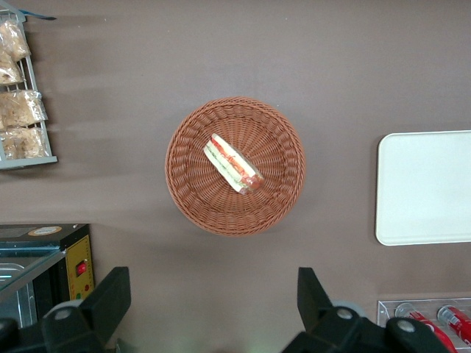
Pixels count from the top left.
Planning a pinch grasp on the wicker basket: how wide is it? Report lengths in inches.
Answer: The width across the wicker basket works out to 10.8 inches.
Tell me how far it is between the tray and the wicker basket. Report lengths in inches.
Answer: The vector from the tray to the wicker basket has a length of 19.8 inches.
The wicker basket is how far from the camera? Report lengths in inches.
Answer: The camera's distance to the wicker basket comes out to 24.1 inches.
